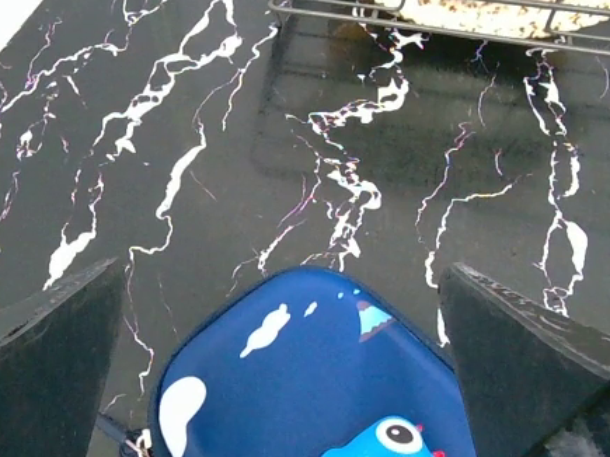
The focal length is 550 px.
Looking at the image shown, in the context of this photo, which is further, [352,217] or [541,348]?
[352,217]

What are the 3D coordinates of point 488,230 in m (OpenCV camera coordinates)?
(0.088, 0.001, 0.264)

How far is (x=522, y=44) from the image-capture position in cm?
30.1

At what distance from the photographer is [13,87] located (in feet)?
1.03

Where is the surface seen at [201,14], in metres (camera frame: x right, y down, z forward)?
(-0.068, -0.140, 0.350)

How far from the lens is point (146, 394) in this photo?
0.728 feet

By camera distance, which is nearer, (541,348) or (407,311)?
(541,348)

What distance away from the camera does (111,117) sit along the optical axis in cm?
30.3

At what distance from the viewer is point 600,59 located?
1.072 ft

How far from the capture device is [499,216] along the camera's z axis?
268 millimetres

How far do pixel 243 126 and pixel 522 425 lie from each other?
230 millimetres

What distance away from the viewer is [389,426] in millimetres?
175

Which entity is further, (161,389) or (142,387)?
(142,387)

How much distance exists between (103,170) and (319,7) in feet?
0.57

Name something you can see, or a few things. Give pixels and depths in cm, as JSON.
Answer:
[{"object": "table", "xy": [46, 146], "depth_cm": 29.2}, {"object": "small bright blue dinosaur pouch", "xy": [307, 419], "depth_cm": 17.7}]

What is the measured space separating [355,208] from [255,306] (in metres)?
0.09

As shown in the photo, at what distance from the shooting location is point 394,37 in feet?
1.11

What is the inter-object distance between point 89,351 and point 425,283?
0.16 metres
